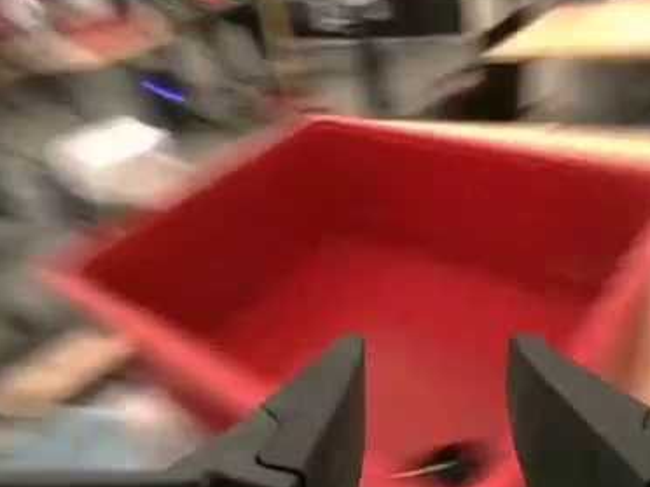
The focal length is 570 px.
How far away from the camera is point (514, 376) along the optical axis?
9.6cm

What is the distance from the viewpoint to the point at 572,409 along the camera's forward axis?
2.84 inches

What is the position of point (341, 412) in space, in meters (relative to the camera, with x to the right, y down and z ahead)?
(0.002, 0.023, 0.076)

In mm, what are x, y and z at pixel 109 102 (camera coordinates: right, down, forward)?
(-1049, -692, 2909)

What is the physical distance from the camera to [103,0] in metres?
2.84

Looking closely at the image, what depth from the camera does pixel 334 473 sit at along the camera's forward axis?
7.4 cm

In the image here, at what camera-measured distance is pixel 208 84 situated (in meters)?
3.02

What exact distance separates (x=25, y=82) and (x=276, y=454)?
3441 mm

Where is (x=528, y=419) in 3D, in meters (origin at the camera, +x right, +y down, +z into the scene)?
(0.033, 0.029, 0.088)

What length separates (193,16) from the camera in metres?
2.91

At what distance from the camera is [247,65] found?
119.96 inches

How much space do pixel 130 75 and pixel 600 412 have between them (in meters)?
3.11

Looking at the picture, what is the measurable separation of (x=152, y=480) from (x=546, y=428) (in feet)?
0.21

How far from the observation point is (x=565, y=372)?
0.269ft

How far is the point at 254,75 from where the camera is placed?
3047mm
